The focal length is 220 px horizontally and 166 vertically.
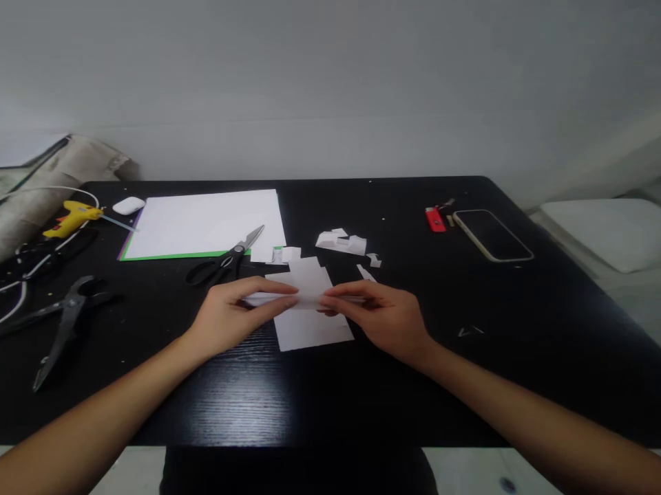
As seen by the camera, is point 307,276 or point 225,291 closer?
point 225,291

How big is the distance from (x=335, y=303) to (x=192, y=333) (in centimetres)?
16.1

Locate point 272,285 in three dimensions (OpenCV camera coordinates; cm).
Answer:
(-6.5, 5.8, 23.9)

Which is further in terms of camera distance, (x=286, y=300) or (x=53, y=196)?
(x=53, y=196)

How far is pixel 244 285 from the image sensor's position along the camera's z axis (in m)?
0.225

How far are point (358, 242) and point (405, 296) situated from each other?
0.175 meters

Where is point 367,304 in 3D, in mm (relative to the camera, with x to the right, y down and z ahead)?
(43, 94, 287)

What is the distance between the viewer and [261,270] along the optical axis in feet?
1.184

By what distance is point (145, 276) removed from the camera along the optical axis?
31.4cm

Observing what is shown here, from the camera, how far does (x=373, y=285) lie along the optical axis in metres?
0.264

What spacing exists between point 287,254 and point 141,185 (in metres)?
0.746

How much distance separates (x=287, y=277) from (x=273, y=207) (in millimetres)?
215

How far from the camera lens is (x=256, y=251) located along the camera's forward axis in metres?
0.367

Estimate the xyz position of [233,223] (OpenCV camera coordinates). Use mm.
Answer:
(-191, -65, 404)

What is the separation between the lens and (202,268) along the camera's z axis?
333 millimetres

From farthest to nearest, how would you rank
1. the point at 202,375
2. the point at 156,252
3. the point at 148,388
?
the point at 202,375, the point at 156,252, the point at 148,388

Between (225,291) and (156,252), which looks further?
(156,252)

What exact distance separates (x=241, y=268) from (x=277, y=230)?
12.2cm

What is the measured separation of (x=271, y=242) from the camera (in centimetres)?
38.9

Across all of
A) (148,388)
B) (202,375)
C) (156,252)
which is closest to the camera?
(148,388)

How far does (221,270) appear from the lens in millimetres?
337

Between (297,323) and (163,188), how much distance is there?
2.670ft

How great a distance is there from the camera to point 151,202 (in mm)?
411
